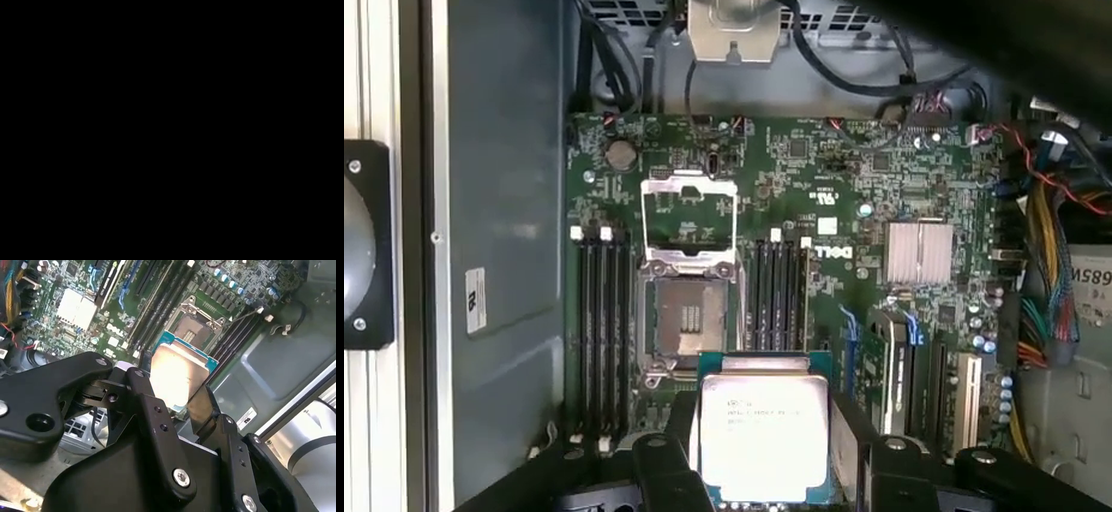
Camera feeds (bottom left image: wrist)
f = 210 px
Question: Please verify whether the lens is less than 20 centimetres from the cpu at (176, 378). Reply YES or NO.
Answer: YES

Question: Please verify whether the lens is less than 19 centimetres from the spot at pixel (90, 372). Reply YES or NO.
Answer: YES

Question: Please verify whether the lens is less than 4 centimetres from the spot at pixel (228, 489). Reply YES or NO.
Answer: NO

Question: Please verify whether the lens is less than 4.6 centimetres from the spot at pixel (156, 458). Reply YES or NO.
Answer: NO

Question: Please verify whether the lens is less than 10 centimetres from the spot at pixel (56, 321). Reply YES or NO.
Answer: NO

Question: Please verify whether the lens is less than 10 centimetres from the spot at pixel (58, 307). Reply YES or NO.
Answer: NO

